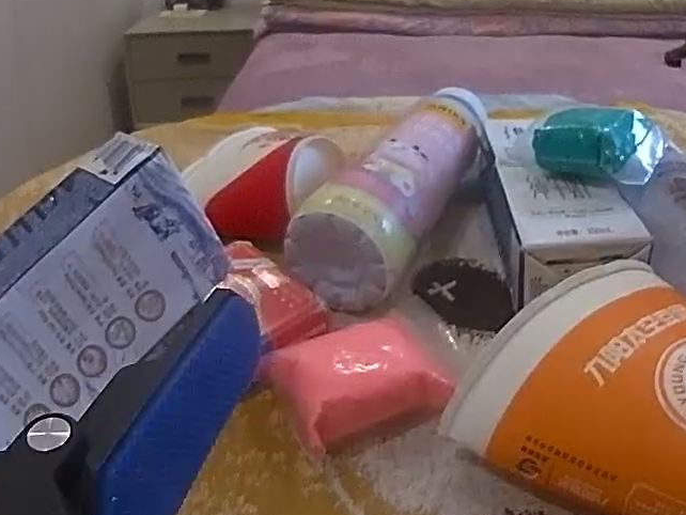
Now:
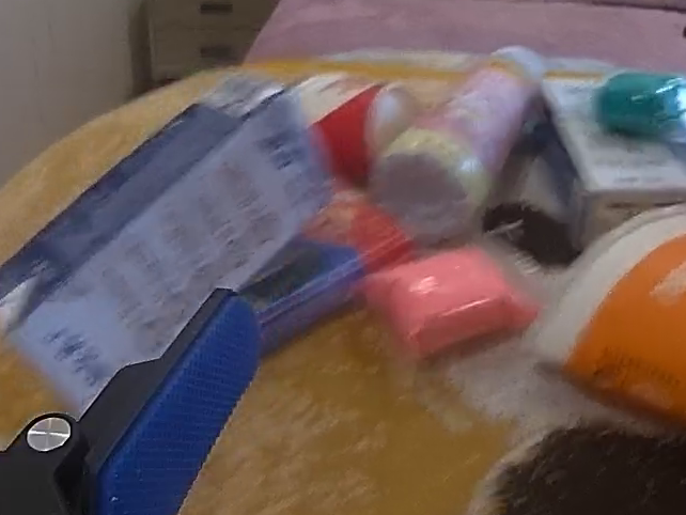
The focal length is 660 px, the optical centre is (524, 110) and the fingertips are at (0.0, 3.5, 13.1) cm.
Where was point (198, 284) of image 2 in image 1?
[85, 365]
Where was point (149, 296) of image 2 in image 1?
[30, 379]
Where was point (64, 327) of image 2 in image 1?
out of view
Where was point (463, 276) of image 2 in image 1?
[377, 350]
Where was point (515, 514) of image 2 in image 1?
out of view
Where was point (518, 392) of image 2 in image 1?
[439, 483]
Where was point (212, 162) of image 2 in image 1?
[84, 235]
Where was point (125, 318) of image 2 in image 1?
[7, 402]
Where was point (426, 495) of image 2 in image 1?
out of view
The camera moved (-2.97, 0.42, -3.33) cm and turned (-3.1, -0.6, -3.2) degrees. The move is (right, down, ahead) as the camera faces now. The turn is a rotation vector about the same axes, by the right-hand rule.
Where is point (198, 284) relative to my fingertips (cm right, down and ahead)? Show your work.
Match in image 1: (85, 365)
Lens distortion: too large to triangulate
Depth by eye ≈ 20.1 cm
Right of the camera ≈ -11.2 cm
Down from the camera ≈ 6.0 cm
From the fingertips = (right, down, depth) - fingertips = (-11.2, 6.0, 20.1) - (0.0, 3.5, 13.1) = (-11.2, 2.5, 7.0) cm
Is that point where the fingertips would close? no
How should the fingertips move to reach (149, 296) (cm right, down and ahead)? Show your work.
Match in image 1: (30, 379)
Lens distortion: too large to triangulate
Depth by eye ≈ 18.3 cm
Right of the camera ≈ -12.2 cm
Down from the camera ≈ 6.1 cm
From the fingertips = (right, down, depth) - fingertips = (-12.2, 6.1, 18.3) - (0.0, 3.5, 13.1) = (-12.2, 2.6, 5.2) cm
Is that point where the fingertips would close? no
